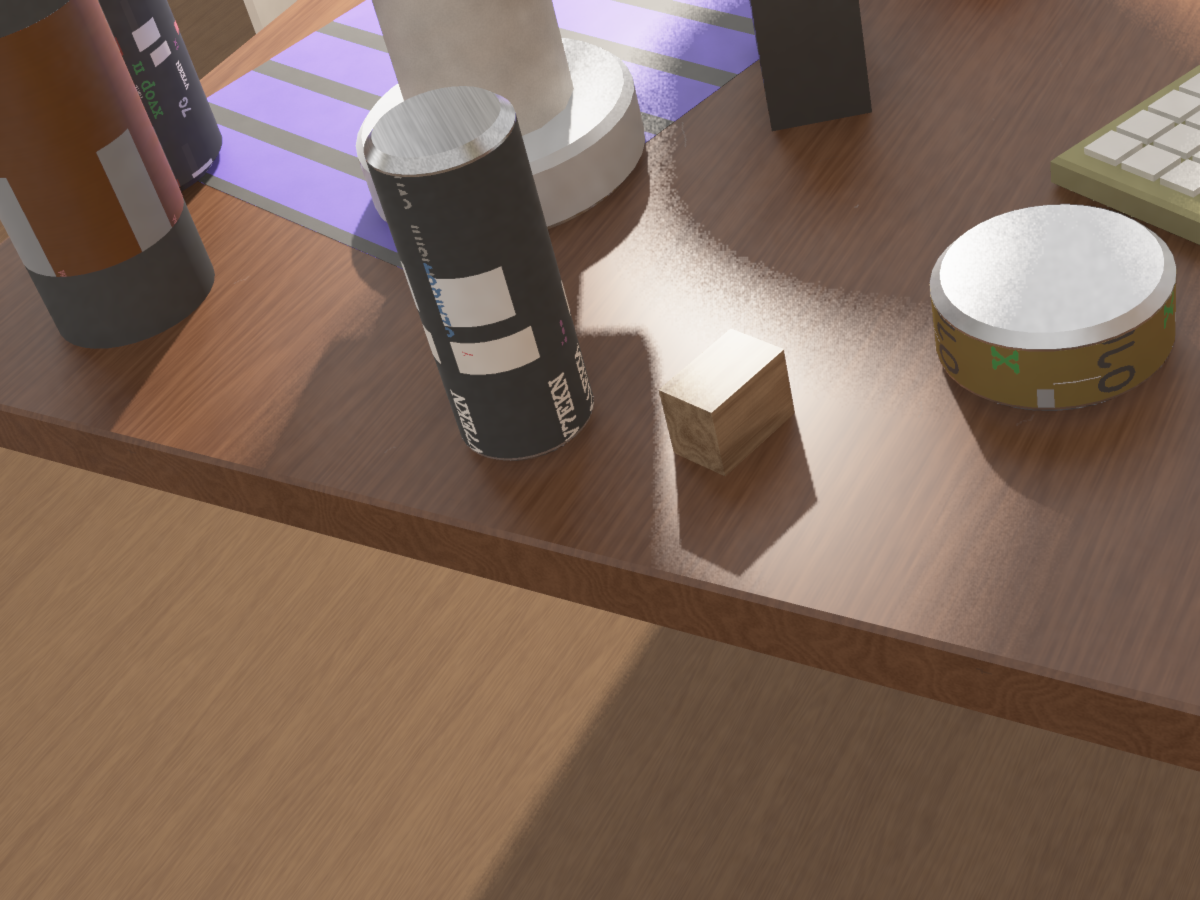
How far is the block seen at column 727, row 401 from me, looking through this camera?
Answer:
roughly 58.7 centimeters
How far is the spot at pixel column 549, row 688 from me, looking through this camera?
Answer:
roughly 150.1 centimeters
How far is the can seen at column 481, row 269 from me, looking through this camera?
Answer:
roughly 57.2 centimeters
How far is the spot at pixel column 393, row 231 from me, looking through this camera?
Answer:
roughly 57.6 centimeters
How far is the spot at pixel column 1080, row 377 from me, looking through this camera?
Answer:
roughly 57.6 centimeters
